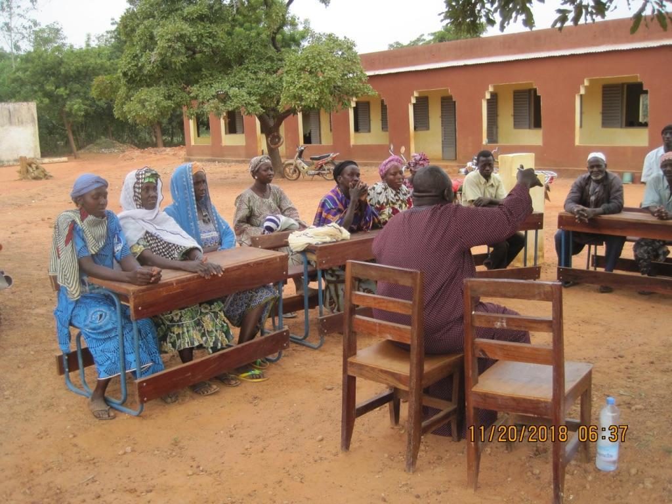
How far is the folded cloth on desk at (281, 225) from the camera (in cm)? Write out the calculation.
Edges: (262, 226), (298, 221)
Actual size ≈ 31.2 cm
Size in the image = √((298 − 262)² + (226 − 221)²) = 36 px
Focal length ≈ 690 px
Distance = focal length × actual size ÷ size in the image = 690 × 31.2 ÷ 36 = 598.0 cm
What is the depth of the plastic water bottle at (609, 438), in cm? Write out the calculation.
Edges: (612, 396), (605, 472)
Actual size ≈ 36.6 cm
Size in the image = √((612 − 605)² + (472 − 396)²) = 76 px
Distance = focal length × actual size ÷ size in the image = 690 × 36.6 ÷ 76 = 332.3 cm
